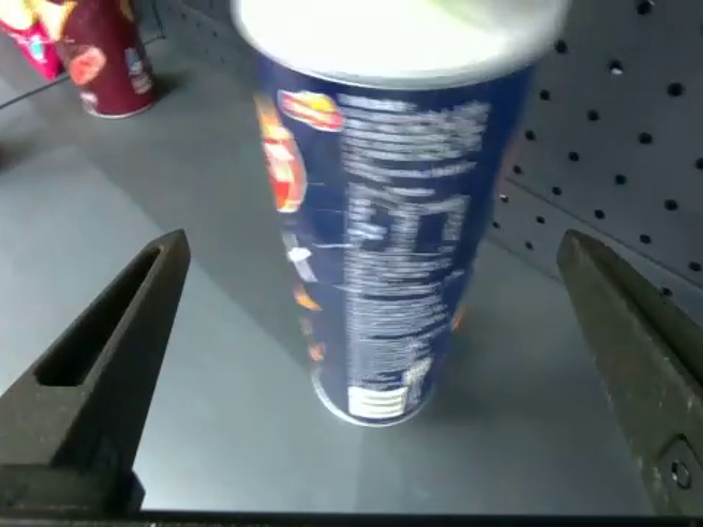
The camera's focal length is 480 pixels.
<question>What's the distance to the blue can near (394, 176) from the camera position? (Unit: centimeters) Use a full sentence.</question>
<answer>The range from the camera to the blue can near (394, 176) is 11.1 centimeters.</answer>
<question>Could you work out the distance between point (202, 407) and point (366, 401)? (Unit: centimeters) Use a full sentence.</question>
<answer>Going straight from point (202, 407) to point (366, 401) covers 9.2 centimeters.</answer>
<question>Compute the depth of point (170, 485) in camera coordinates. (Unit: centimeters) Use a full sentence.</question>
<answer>The camera sees point (170, 485) at a depth of 22.7 centimeters.</answer>
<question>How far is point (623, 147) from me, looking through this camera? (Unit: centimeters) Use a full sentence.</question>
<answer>The z-distance from the camera to point (623, 147) is 23.7 centimeters.</answer>
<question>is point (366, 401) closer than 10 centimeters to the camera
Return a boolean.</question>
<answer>False</answer>
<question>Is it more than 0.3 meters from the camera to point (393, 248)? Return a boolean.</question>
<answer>False</answer>
